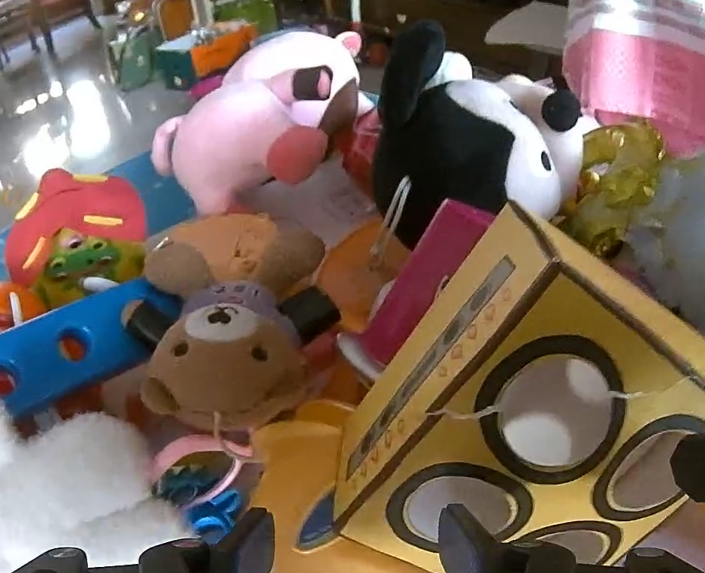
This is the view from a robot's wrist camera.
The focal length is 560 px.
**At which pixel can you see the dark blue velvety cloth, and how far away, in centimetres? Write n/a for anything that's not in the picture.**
n/a

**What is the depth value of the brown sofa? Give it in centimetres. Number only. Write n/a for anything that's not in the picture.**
n/a

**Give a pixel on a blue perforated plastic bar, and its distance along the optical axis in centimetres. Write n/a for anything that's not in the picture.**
(59, 356), 22.7 cm

